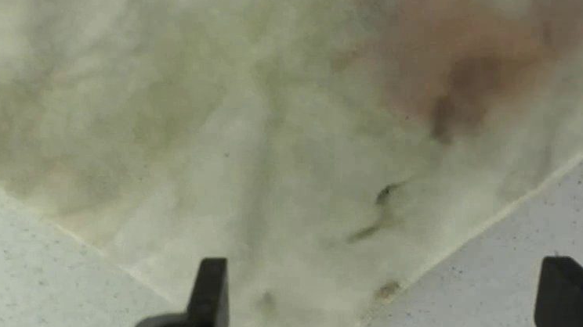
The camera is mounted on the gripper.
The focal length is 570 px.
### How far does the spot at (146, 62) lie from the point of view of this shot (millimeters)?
265mm

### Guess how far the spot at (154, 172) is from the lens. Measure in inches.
11.4in

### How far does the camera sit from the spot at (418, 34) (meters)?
0.278m

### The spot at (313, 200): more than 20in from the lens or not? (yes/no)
no

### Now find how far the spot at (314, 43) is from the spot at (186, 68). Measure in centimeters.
6.1cm

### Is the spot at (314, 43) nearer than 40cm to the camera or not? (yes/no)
yes

